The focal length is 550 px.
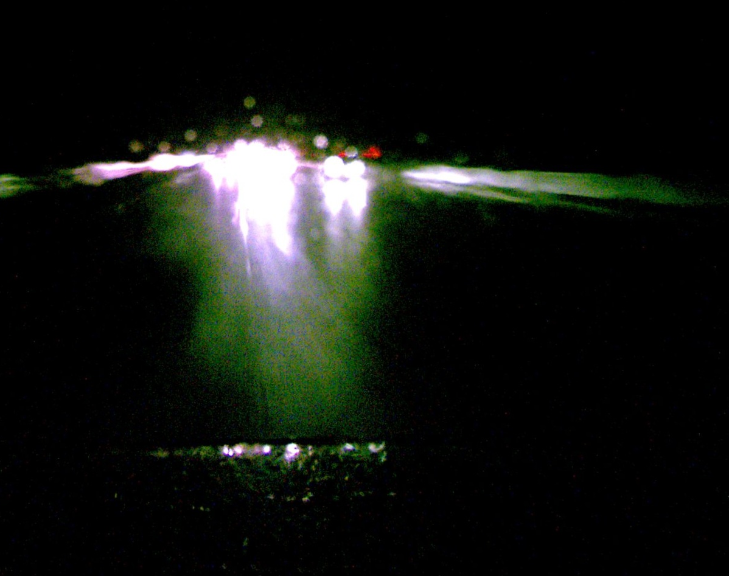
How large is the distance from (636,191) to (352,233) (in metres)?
7.00

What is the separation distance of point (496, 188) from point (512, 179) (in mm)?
915

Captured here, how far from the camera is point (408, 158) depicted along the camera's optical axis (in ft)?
105

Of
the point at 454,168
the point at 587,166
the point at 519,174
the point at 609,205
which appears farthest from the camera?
the point at 454,168

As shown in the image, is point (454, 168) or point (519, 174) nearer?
point (519, 174)

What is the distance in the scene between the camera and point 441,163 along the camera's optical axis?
88.1 ft

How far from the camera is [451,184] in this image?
81.2 ft

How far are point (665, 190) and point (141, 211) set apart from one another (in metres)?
12.8

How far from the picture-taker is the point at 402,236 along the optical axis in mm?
11172

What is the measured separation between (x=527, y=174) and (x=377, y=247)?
429 inches

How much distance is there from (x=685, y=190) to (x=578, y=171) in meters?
4.08

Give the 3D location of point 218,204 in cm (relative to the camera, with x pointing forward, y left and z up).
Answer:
(1770, 466, 257)

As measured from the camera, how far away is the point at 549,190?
58.9 ft

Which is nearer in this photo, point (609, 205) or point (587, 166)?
point (609, 205)

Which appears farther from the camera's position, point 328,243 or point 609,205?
point 609,205

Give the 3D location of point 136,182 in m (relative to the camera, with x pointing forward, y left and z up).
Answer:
(29.63, 12.82, 5.60)

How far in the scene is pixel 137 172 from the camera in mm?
34561

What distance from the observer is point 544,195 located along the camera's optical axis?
18.2 meters

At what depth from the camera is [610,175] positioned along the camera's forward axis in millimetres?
15902

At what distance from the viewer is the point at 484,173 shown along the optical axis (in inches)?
866

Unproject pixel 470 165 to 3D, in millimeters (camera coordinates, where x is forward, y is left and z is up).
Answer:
(23834, -4276, 4959)

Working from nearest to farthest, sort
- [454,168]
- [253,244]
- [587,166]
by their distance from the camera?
[253,244]
[587,166]
[454,168]

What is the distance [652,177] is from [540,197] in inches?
154
